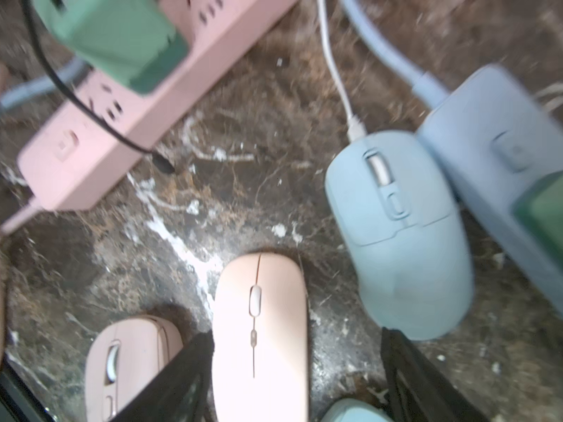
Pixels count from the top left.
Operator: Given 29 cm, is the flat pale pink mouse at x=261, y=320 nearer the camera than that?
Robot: Yes
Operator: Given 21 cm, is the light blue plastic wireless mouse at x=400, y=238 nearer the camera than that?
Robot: Yes
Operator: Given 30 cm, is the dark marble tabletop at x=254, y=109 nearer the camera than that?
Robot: Yes
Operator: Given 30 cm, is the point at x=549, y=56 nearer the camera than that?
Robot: Yes
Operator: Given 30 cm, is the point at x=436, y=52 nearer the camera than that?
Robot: Yes
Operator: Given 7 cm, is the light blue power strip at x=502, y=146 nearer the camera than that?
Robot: No
